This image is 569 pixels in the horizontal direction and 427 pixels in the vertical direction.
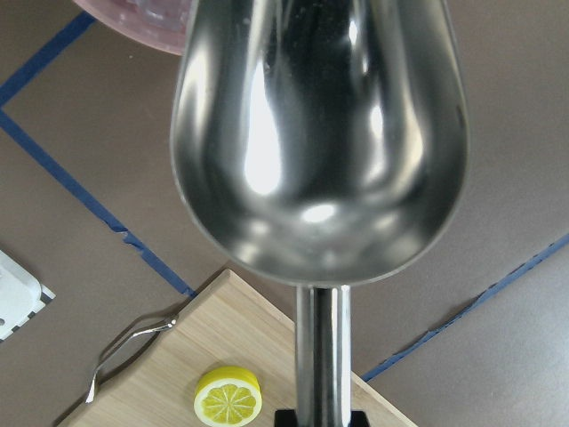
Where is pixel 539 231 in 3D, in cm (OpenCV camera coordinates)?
(23.8, 1.8, 38.5)

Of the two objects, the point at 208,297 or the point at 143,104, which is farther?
the point at 208,297

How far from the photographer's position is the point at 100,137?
0.301 meters

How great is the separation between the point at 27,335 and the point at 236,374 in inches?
7.10

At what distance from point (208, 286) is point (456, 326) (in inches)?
9.82

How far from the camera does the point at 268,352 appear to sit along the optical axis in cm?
36.9

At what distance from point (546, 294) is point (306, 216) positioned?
1.286 ft

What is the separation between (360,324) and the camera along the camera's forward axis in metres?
0.393

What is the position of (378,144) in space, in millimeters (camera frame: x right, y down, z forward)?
(29, -21, 129)

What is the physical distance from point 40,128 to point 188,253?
0.142 meters

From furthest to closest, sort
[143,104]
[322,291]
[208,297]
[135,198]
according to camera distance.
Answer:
[208,297]
[135,198]
[143,104]
[322,291]

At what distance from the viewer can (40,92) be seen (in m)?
0.285

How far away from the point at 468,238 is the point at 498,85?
0.135 meters

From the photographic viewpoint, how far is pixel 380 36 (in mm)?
130

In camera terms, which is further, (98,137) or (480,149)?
(480,149)

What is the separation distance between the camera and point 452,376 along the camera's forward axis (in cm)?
43.3

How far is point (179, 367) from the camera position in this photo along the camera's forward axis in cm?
36.0

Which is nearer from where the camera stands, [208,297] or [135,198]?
[135,198]

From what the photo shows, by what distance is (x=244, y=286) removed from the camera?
34.9 centimetres

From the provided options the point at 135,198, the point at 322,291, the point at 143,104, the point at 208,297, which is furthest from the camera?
the point at 208,297

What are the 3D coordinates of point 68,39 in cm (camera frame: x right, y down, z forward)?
(-14.6, -11.6, 27.6)

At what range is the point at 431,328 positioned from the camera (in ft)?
1.335

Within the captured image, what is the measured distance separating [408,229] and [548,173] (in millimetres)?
306
